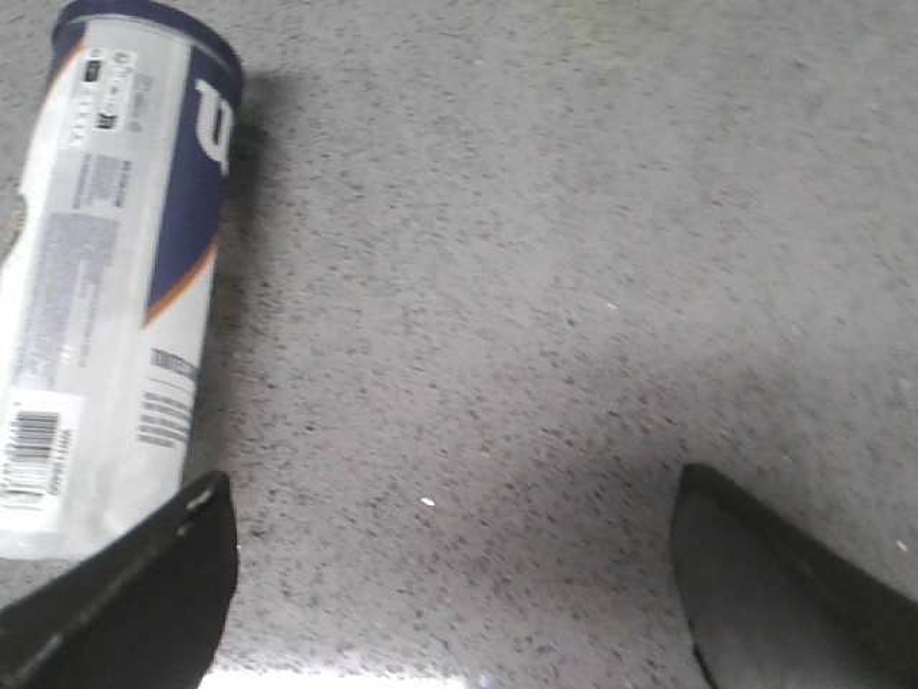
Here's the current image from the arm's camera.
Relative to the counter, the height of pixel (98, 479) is 5.8 centimetres.
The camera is 29.5 centimetres above the counter.
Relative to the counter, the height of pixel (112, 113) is 7.2 centimetres.
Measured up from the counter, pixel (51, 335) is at 7.0 centimetres.
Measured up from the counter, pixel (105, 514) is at 5.4 centimetres.
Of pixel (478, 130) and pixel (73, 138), pixel (478, 130) is lower.
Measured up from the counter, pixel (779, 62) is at 0.0 centimetres.
